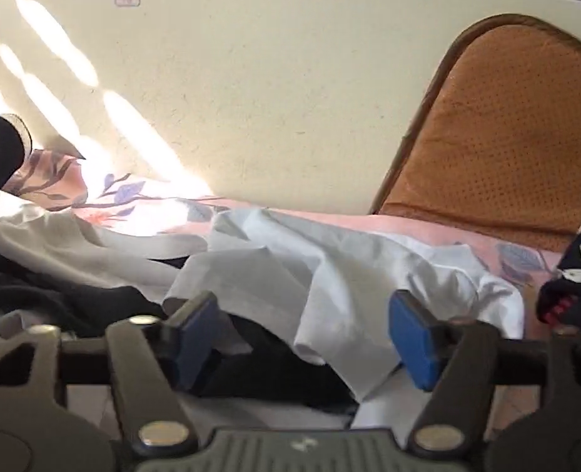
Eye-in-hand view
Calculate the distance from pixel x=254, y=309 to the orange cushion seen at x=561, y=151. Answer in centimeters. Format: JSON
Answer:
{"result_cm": 29.2}
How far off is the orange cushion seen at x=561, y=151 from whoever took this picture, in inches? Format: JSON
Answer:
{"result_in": 13.4}
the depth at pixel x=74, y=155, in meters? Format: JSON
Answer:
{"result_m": 0.524}
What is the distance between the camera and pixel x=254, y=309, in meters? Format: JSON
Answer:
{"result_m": 0.222}
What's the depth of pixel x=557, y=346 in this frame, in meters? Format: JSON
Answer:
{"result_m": 0.080}
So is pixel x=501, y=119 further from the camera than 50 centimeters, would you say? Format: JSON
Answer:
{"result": false}
